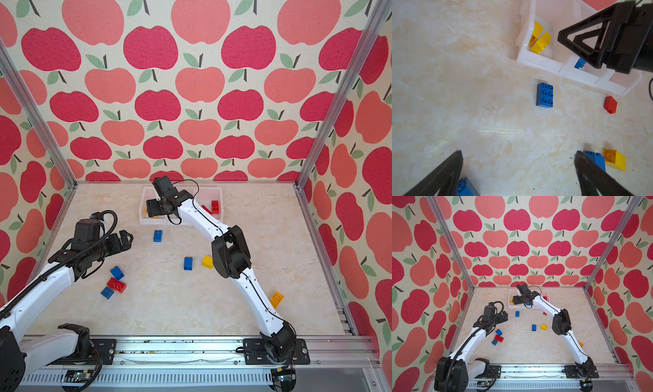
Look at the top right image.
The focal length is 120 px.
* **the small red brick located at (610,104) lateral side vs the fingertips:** Right
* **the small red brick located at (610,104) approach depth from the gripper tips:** 227 millimetres
